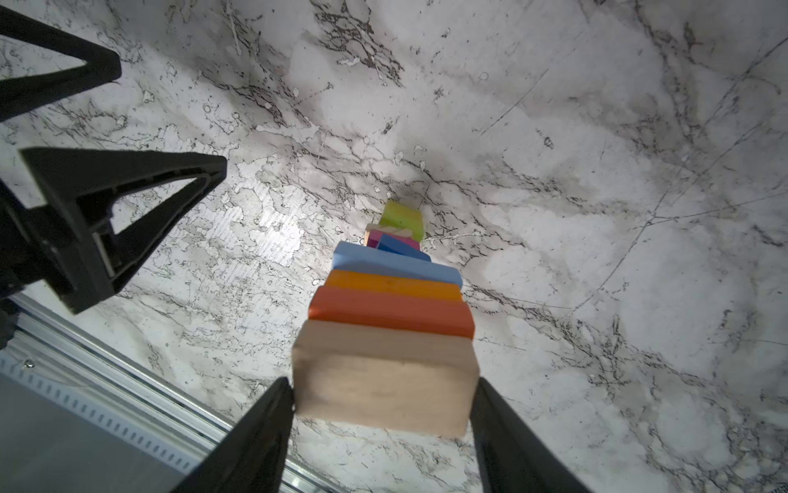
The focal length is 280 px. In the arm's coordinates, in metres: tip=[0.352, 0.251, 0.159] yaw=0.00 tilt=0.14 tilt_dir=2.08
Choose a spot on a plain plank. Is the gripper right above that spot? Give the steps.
Plain plank: at (384, 358)
Going straight down, the gripper lands at: (380, 393)
Offset right in the image: about 0.002 m
Offset up in the image: about 0.017 m
Image right, in the arm's axes = (cos(yaw), sin(yaw)) = (cos(0.00), sin(0.00)) = (1.000, 0.000)
Image up, in the arm's axes = (-sin(yaw), cos(yaw)) = (0.000, 1.000)
Move = offset right * image right + offset up * image up = 0.002 * (1.000, 0.000) + 0.017 * (0.000, 1.000) = (0.002, 0.017) m
New position = tip + move = (0.352, 0.251) + (0.002, 0.017) = (0.354, 0.268) m
Length of the move = sqrt(0.002^2 + 0.017^2) = 0.017 m
Lined up (within 0.02 m)? 0.017 < 0.02, so yes
